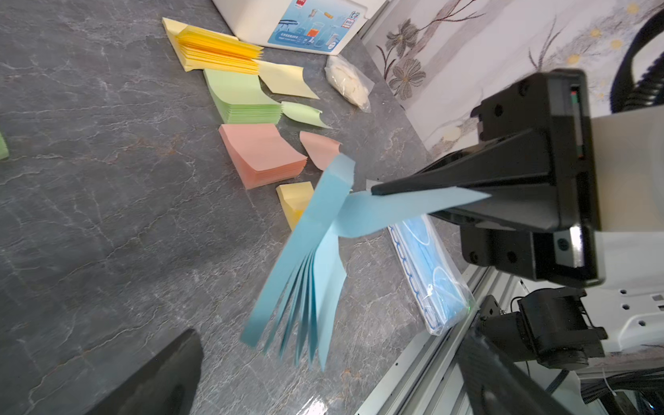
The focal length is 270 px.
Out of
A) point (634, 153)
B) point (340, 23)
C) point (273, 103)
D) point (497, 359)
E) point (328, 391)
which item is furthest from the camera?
point (340, 23)

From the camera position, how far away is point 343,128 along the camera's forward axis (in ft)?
1.580

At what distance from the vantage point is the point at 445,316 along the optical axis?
403 millimetres

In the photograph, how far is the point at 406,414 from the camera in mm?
303

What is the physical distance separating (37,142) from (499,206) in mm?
309

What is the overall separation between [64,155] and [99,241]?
7.1 cm

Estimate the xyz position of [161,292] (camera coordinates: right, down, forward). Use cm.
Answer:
(-13.0, 6.1, 20.4)

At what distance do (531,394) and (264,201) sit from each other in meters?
0.271

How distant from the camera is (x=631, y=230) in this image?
123 millimetres

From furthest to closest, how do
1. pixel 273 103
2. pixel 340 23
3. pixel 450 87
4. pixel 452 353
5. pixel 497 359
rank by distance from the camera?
pixel 450 87 > pixel 340 23 > pixel 452 353 > pixel 273 103 > pixel 497 359

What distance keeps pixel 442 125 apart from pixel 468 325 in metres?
0.515

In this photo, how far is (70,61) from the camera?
22.8 cm

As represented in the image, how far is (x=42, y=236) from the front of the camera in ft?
0.570

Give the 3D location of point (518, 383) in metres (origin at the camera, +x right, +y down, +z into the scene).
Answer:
(0.046, 0.040, 0.068)

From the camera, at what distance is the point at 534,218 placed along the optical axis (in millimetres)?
128

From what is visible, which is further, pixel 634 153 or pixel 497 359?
pixel 634 153

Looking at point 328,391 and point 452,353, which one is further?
point 452,353

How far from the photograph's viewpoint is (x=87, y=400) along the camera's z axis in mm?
159

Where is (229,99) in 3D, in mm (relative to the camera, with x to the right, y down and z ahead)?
(-123, -122, 311)

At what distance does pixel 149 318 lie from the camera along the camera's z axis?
19.3 cm

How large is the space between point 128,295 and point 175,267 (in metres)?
0.035

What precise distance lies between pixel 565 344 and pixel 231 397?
15.74 inches

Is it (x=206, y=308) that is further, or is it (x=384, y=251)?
(x=384, y=251)
